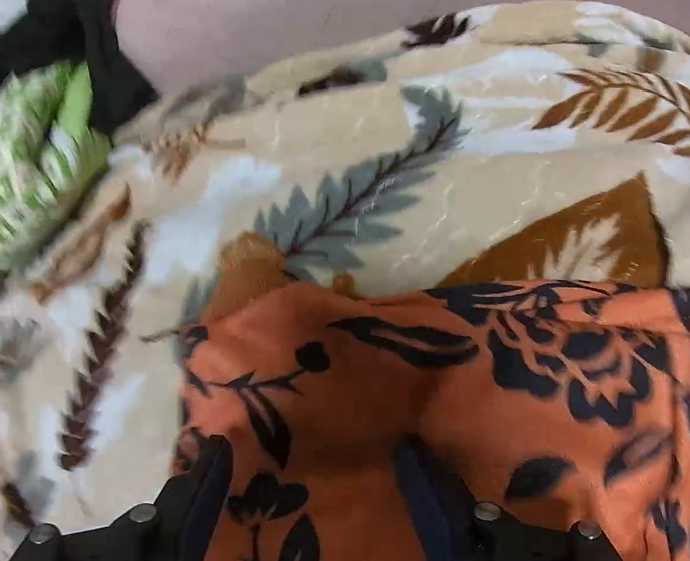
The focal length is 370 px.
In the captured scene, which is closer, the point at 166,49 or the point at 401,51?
the point at 401,51

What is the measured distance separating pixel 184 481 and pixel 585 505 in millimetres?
110

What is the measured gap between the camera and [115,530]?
0.174 ft

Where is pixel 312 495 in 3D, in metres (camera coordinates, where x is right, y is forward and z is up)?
(-0.009, 0.094, -0.063)

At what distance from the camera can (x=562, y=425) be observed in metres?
0.084

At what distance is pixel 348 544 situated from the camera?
0.268ft

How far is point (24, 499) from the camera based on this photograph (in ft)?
0.615

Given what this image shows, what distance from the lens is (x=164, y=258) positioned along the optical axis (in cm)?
23.2

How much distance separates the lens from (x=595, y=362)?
8.9cm

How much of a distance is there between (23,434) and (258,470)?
0.316m

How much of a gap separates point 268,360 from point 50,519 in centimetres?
26.7

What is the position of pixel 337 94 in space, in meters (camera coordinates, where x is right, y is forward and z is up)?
(-0.002, 0.238, 0.135)

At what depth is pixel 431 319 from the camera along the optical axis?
11.3 cm

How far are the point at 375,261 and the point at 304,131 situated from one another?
0.401ft

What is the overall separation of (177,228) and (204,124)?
0.379ft

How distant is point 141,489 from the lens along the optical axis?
0.161 m

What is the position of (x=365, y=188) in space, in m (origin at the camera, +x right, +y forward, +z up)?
(0.011, 0.192, 0.049)

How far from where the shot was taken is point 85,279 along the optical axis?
0.260 metres

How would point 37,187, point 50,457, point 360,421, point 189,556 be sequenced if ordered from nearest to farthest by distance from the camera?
point 189,556 → point 360,421 → point 50,457 → point 37,187

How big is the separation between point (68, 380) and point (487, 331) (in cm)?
30.6

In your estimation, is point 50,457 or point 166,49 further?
point 166,49

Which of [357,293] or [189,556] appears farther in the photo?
[357,293]

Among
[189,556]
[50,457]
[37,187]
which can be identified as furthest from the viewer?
[37,187]
